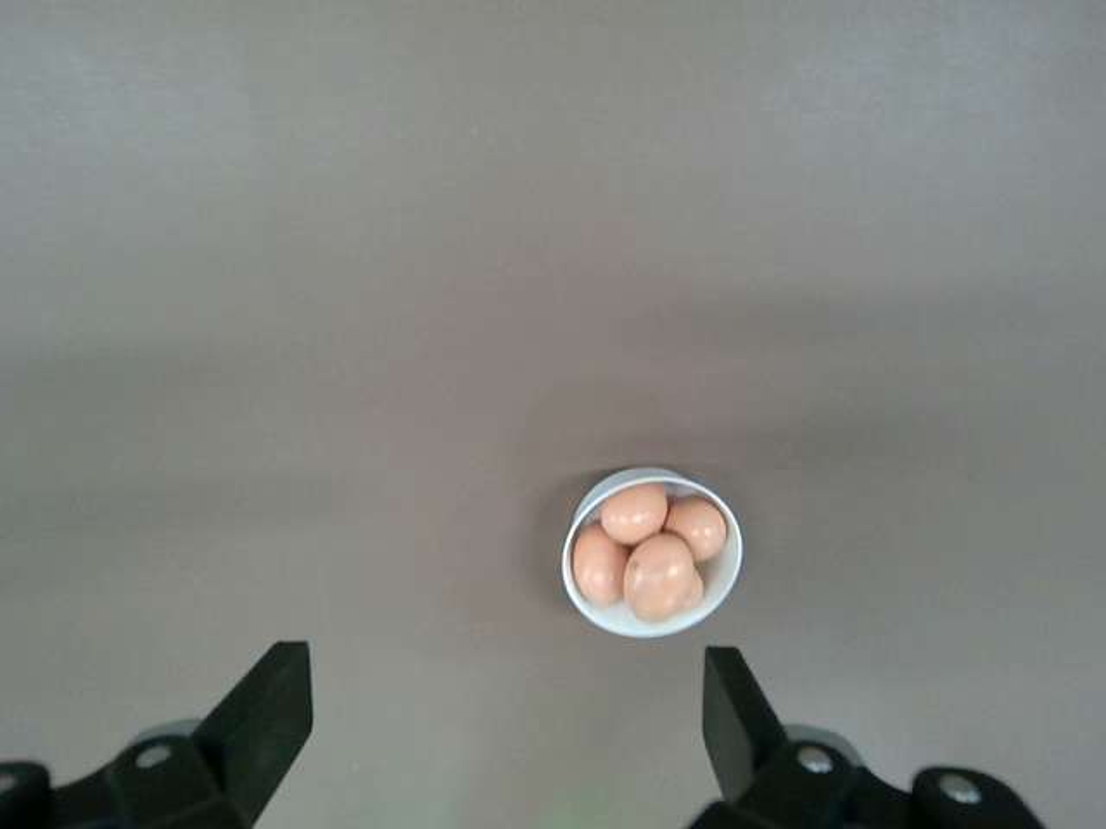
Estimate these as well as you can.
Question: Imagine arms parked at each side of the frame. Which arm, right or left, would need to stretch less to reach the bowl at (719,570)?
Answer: right

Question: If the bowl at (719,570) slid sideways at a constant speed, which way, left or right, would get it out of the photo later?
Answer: left

